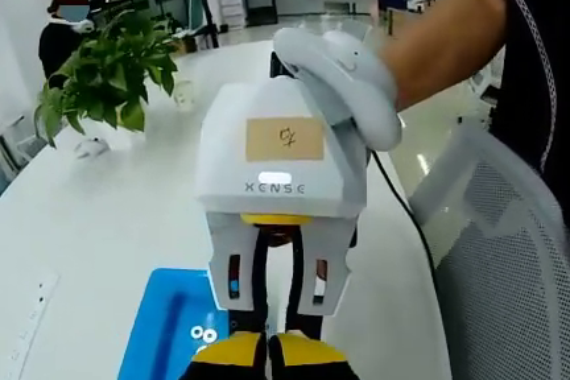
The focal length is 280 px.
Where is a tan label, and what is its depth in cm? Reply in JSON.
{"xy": [277, 137], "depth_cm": 8.9}
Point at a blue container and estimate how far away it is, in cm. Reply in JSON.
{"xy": [180, 319], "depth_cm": 30.7}
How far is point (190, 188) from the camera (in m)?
0.493
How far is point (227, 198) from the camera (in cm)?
9.2
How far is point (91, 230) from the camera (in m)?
0.448
